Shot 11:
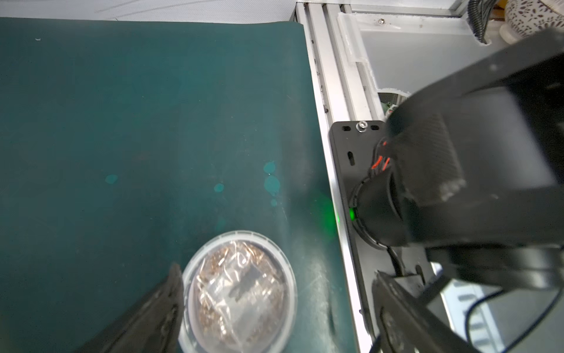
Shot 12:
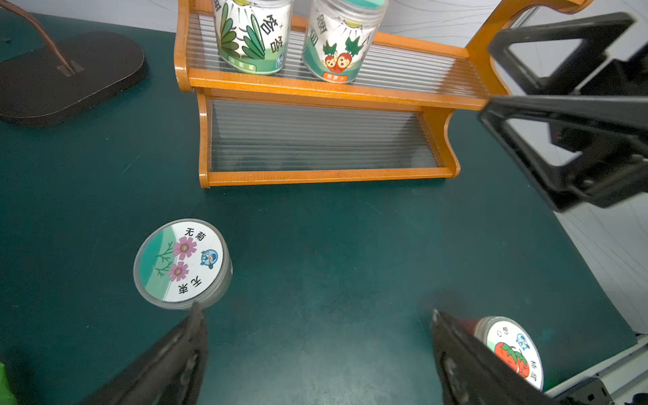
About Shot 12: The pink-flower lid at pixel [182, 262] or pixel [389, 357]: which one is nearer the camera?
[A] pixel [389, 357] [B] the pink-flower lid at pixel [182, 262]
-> B
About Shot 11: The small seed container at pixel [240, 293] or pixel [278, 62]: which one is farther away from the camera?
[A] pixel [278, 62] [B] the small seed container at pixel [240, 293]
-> A
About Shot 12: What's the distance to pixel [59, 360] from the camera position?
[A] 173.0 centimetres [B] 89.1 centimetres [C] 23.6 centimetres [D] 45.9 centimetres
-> C
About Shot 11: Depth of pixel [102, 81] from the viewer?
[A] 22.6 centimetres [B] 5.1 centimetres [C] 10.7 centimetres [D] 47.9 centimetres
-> A
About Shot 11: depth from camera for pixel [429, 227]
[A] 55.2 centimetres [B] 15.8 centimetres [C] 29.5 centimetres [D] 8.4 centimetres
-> D
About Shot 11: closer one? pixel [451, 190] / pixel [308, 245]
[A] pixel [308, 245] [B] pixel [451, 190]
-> B
